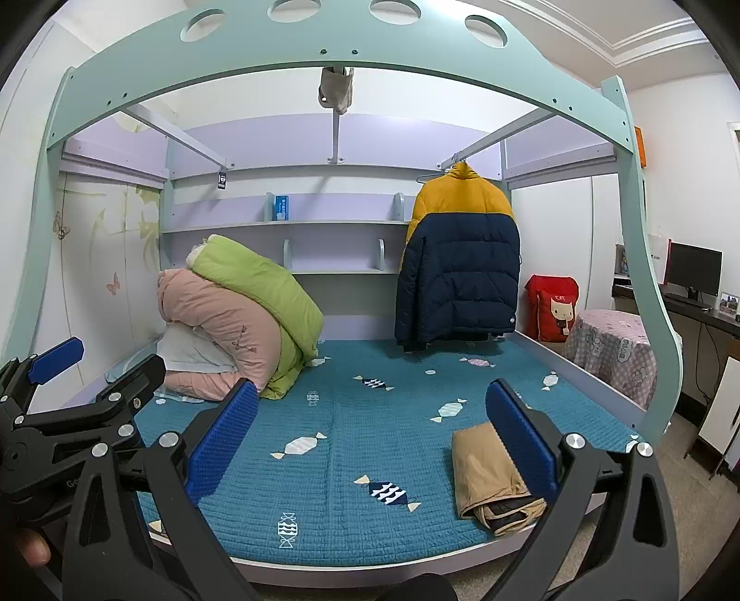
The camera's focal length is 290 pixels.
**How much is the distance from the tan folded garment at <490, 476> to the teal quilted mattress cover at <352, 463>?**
355 mm

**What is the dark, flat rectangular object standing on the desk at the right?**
A computer monitor.

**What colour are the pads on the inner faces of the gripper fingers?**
The pads on the gripper fingers are blue.

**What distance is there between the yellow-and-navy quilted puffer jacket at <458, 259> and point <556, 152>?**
690 mm

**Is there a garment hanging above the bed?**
Yes, there is.

